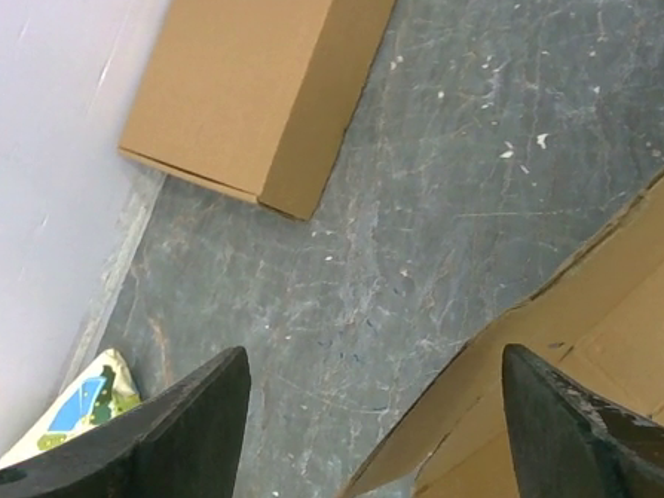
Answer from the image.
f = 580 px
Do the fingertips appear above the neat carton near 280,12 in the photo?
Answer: no
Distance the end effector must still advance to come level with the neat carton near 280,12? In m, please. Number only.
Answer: 0.364
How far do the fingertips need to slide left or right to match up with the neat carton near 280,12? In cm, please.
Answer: left by 6.9
